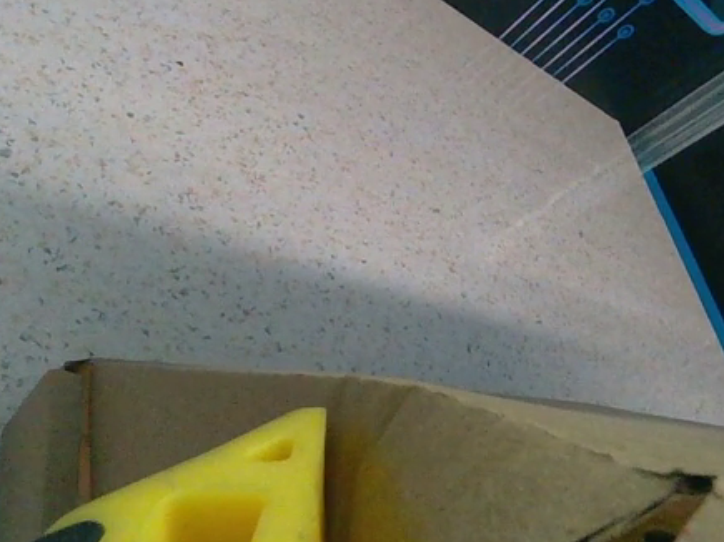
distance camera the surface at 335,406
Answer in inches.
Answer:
3.7 inches
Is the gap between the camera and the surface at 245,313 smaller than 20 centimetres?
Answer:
No
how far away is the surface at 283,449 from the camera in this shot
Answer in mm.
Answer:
84 millimetres
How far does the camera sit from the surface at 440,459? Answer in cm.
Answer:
7.0 centimetres
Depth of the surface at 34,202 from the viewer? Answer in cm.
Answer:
24.2 centimetres
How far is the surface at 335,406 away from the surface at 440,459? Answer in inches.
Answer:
1.1 inches
